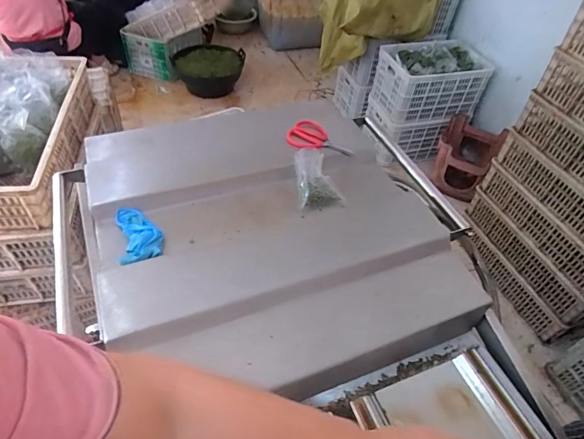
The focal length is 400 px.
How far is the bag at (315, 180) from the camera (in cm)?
84.0
